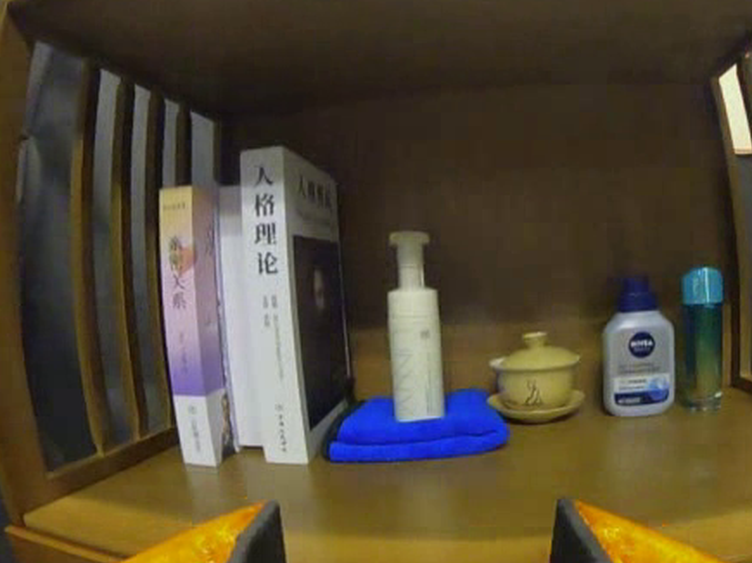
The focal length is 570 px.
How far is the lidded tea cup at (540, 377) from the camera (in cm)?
48.1
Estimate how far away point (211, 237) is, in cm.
40.7
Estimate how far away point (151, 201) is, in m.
0.43
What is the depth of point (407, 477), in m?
0.36
